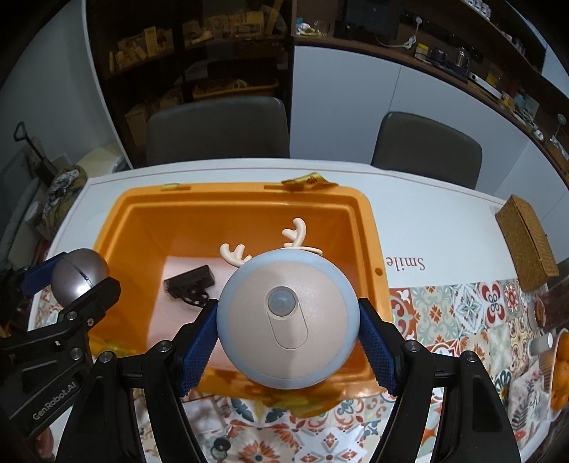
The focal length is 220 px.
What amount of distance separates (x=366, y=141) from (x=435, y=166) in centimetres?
44.2

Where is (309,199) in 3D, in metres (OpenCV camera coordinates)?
(0.023, -0.047, 0.222)

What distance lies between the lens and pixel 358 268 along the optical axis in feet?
0.617

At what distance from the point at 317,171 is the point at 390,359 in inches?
17.33

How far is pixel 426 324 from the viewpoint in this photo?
28.3 cm

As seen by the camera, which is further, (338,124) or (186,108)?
(338,124)

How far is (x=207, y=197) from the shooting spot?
8.64 inches

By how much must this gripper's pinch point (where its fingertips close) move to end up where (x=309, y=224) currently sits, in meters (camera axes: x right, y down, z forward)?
(0.023, -0.060, 0.120)

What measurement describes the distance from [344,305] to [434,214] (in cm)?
44.4

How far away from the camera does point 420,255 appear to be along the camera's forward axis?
1.154ft

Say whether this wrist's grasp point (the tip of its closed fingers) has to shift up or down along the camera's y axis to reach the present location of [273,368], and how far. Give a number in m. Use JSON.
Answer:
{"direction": "down", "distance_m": 0.018}

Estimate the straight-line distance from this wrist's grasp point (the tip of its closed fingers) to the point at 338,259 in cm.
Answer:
14.4

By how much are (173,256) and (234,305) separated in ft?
0.904

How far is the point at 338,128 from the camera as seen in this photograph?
0.779m

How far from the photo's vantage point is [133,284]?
0.748ft

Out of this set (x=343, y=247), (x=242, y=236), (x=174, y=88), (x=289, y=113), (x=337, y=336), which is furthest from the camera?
(x=174, y=88)

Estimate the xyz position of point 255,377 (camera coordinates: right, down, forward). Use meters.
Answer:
(-0.015, 0.061, 0.089)

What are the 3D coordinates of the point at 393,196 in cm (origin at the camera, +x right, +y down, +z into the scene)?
(22.8, -10.6, 42.6)

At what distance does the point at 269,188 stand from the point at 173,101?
96.4cm

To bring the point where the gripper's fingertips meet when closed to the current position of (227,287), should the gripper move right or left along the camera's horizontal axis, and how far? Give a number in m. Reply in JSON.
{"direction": "left", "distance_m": 0.030}

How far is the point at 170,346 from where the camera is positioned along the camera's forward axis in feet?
0.230

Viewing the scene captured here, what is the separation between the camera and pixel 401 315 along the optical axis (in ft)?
0.963

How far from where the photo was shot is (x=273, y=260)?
0.101 meters

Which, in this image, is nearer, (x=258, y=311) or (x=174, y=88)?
(x=258, y=311)

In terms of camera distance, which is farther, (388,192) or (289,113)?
(289,113)

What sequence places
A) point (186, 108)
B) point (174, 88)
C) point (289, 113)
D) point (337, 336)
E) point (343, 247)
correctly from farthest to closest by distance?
point (174, 88) → point (289, 113) → point (186, 108) → point (343, 247) → point (337, 336)

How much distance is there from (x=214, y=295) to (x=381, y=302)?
22.1 centimetres
